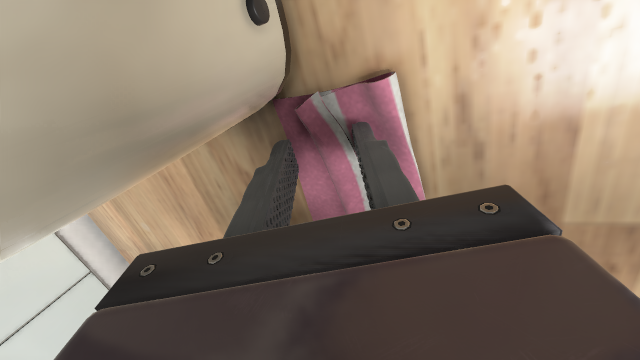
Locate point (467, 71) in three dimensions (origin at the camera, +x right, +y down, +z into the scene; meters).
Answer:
(0.078, -0.058, 0.144)

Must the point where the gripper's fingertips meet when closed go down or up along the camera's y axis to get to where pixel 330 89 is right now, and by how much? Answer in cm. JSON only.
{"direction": "up", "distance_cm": 3.6}

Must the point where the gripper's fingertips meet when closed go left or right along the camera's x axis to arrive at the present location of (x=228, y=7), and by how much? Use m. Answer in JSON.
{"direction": "left", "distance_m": 0.040}

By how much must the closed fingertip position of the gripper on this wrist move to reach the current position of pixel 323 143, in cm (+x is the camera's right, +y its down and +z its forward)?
(0.0, -0.3, 0.4)

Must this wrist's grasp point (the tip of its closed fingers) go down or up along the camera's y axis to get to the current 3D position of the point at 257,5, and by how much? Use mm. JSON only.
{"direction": "up", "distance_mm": 56}

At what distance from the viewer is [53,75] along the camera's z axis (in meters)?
0.06

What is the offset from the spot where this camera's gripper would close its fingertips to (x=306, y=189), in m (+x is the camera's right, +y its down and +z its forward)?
(-0.014, 0.030, 0.041)

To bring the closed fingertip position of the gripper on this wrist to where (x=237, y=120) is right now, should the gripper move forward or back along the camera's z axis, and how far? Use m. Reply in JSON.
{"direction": "back", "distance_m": 0.036}

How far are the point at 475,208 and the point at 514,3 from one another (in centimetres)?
11.6

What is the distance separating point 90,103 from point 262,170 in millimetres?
82

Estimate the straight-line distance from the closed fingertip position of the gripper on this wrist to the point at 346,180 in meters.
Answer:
0.03

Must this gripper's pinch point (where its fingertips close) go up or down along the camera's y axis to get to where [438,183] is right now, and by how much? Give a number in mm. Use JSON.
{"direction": "down", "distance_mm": 24}

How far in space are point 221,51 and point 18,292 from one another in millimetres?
431

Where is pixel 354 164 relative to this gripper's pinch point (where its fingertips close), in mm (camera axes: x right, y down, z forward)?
(22, 11, 10)

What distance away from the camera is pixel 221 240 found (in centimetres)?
8.1

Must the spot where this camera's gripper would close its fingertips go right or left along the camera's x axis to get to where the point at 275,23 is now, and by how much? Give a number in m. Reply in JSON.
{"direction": "left", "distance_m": 0.026}

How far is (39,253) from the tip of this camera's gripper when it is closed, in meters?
0.41

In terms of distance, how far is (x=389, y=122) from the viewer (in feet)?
0.54

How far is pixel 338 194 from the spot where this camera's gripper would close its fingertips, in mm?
45

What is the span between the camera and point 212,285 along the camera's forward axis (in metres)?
0.07
